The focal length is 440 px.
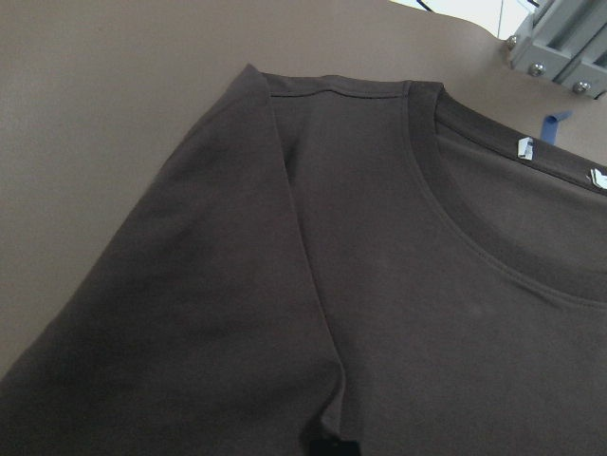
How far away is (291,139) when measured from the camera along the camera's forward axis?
246 millimetres

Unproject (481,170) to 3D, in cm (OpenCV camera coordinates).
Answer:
(10.4, -3.5, 25.9)

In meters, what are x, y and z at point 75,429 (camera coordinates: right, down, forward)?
(-0.088, 0.077, 0.170)

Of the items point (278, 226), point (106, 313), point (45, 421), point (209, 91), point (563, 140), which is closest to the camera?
point (45, 421)

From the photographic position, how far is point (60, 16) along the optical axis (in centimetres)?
25.6

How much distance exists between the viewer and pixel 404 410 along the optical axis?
192 millimetres

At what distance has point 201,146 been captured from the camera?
23.4cm

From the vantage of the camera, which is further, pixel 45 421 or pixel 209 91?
pixel 209 91

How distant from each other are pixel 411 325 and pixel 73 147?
0.19m

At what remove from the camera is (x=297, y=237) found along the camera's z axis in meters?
0.22

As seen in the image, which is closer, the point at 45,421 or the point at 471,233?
the point at 45,421

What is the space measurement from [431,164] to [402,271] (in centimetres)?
7.1

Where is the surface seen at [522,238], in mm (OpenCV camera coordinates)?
(120, 5, 243)

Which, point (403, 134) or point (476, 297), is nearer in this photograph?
point (476, 297)

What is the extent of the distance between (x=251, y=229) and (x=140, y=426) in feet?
0.32

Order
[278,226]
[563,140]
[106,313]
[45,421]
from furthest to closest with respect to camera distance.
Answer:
[563,140] → [278,226] → [106,313] → [45,421]

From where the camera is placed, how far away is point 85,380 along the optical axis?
17.8cm

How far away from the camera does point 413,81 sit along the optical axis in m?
0.28

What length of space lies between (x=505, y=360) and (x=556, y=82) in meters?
0.20

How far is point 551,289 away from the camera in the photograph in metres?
0.23

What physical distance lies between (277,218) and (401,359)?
0.295 ft

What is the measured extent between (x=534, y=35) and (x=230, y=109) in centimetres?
19.5

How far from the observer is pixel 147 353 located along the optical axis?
0.19 metres
